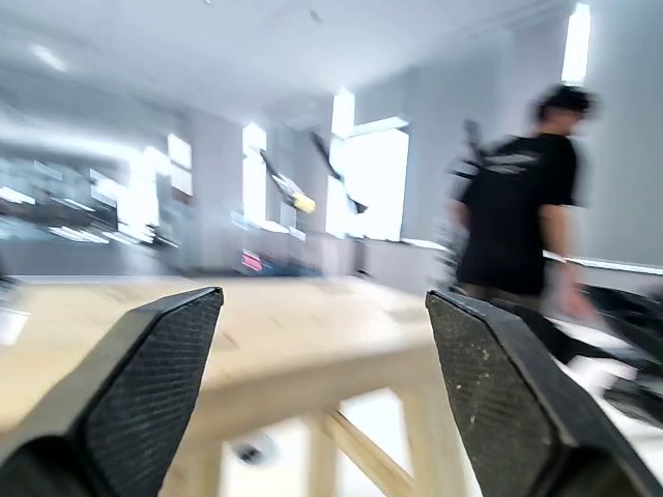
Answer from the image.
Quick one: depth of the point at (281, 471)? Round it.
37 cm from the camera.
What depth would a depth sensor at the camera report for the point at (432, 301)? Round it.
It's about 9 cm away.
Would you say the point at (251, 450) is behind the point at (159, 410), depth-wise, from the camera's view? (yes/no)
yes
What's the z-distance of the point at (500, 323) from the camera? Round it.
7 cm.
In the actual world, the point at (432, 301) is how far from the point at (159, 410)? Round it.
About 8 cm, straight-line.
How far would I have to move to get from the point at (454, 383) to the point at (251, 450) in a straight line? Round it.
About 40 cm.
